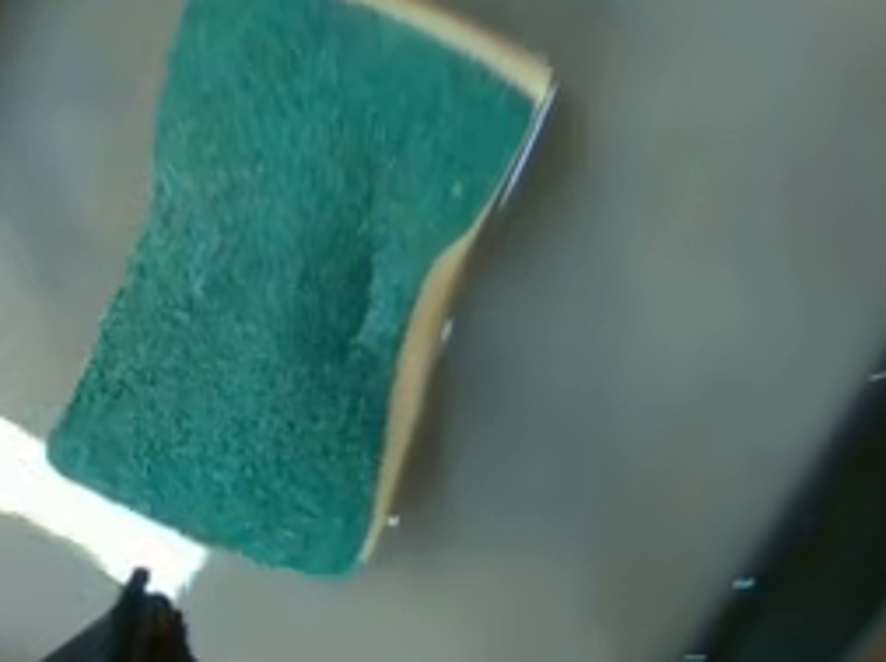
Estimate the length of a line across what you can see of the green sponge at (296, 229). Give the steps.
Real span ≈ 8.8 cm
Endpoints: (175, 529), (387, 6)
Apparent span = sqrt((387 - 175)^2 + (529 - 6)^2) = 564 px
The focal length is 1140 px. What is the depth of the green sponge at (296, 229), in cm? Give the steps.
Depth = focal length * real span / apparent span = 1140 * 8.8 / 564 = 17.8 cm
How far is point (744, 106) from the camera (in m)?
0.196
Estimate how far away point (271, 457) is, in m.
0.177
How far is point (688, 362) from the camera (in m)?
0.205
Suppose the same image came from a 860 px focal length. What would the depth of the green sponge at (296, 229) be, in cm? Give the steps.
Depth = focal length * real span / apparent span = 860 * 8.8 / 564 = 13.4 cm
